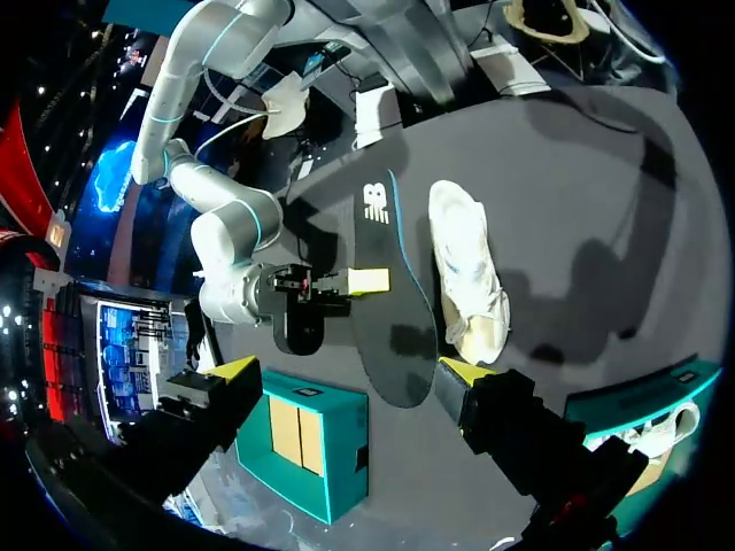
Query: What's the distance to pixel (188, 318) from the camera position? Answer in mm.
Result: Close to 2982 mm.
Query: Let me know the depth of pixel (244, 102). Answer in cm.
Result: 335.9 cm.
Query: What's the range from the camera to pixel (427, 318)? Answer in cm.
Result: Close to 20.6 cm.
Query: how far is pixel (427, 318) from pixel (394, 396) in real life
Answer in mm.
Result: It comes to 83 mm.
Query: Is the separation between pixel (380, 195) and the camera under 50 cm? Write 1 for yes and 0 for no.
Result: 1
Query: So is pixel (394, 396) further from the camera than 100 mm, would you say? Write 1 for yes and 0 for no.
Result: 1
